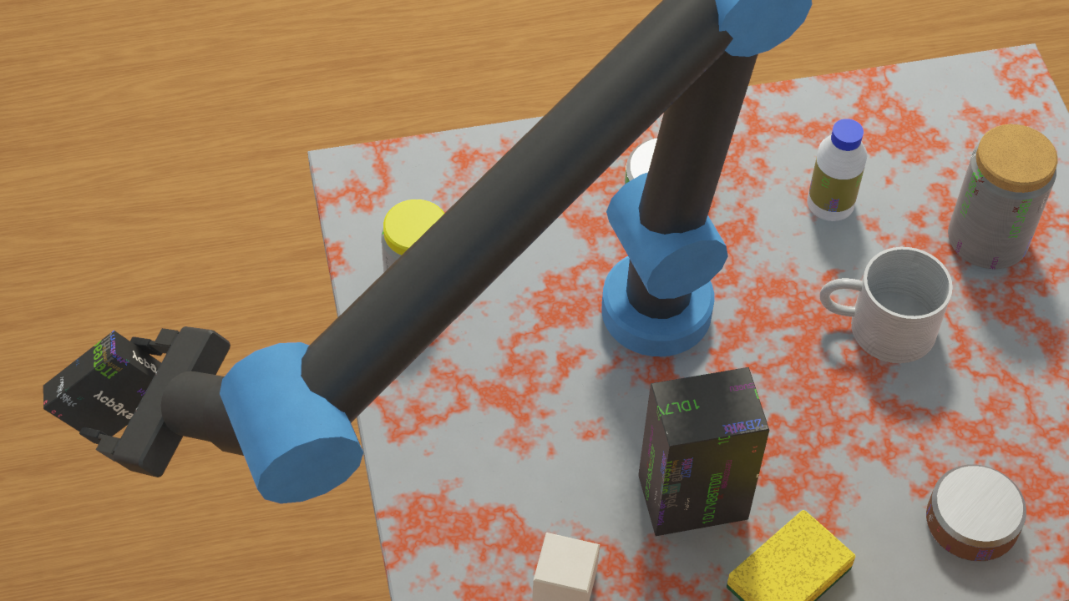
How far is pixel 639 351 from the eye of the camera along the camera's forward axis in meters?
1.855

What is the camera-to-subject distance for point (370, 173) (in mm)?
1982

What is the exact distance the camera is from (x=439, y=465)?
1787 mm

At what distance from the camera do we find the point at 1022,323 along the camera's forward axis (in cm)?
189.4

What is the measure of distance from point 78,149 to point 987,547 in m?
1.759

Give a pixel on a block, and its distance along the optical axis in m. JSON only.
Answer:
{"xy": [565, 569], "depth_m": 1.674}

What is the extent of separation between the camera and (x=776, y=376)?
1.852 metres

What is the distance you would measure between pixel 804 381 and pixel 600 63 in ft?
1.577

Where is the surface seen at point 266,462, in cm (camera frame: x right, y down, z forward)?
(-19.3, 11.6, 139.4)

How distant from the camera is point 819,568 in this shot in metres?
1.708

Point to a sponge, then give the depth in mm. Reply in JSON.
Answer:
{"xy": [792, 564], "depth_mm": 1709}

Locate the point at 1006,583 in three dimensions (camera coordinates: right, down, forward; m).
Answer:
(0.423, 0.254, 1.730)

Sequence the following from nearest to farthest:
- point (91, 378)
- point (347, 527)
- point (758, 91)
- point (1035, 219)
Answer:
point (91, 378)
point (1035, 219)
point (758, 91)
point (347, 527)

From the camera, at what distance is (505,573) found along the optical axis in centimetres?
172.5

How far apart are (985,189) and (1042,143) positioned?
0.072m

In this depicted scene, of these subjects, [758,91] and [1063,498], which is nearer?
[1063,498]

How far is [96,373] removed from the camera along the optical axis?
1599mm

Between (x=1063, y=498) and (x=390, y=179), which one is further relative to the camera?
(x=390, y=179)

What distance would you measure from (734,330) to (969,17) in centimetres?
151.1
